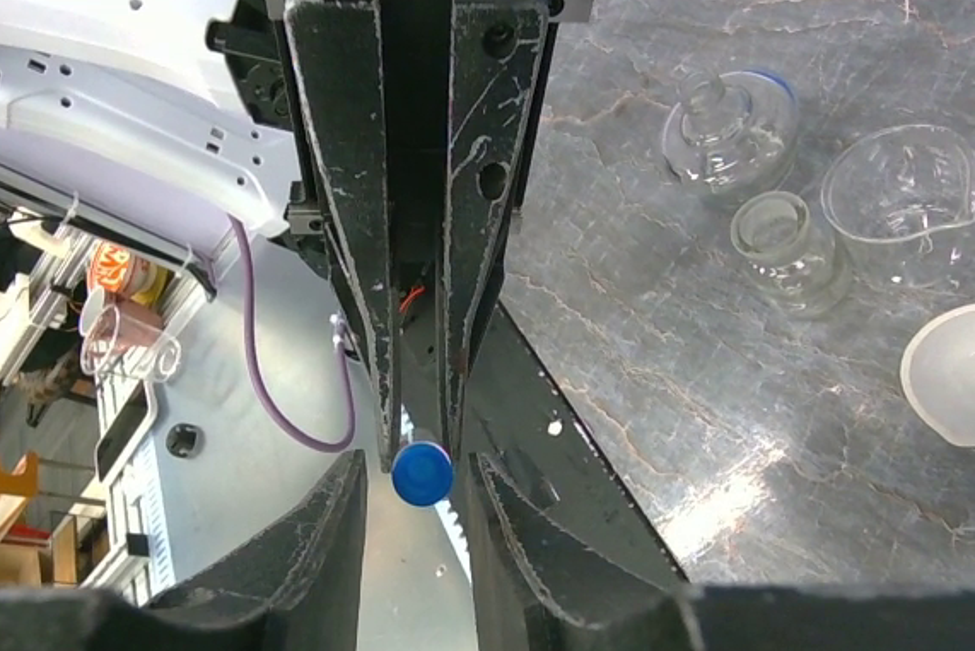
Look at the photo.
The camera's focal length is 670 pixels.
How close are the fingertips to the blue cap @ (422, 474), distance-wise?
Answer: about 0.2 inches
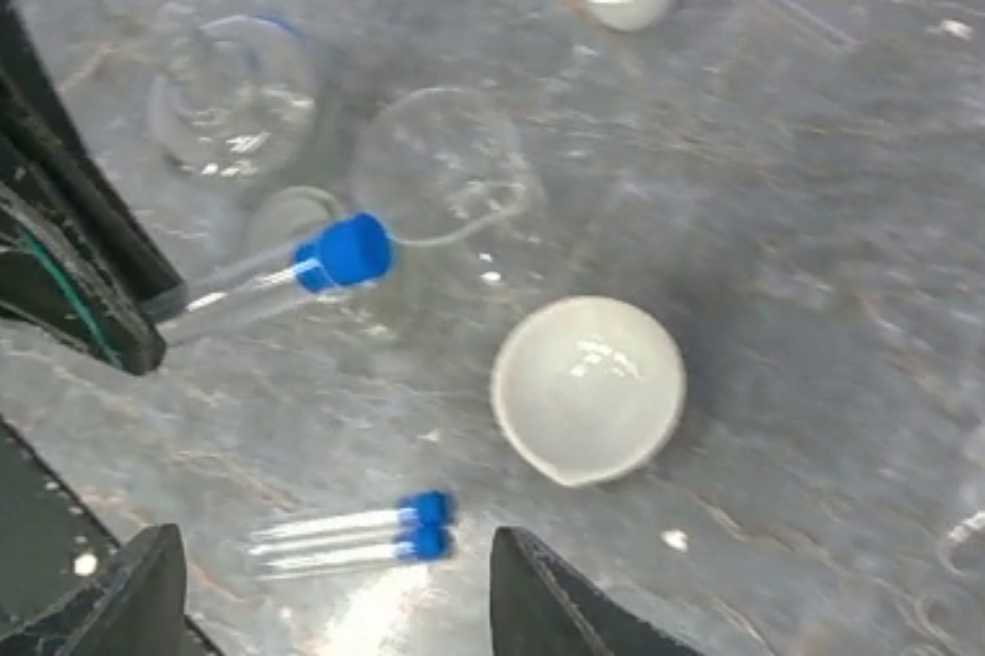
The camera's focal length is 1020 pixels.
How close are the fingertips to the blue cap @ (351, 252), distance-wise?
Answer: about 2.6 inches
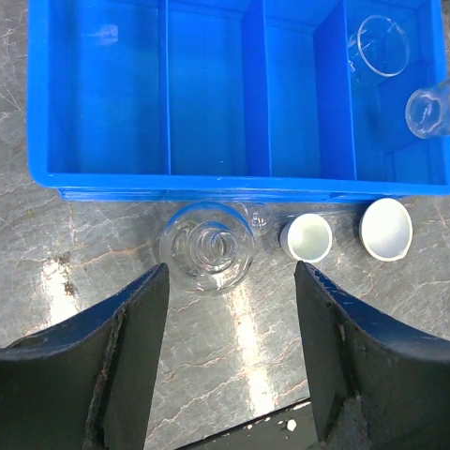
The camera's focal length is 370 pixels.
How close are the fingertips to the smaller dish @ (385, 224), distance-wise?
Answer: about 11.2 inches
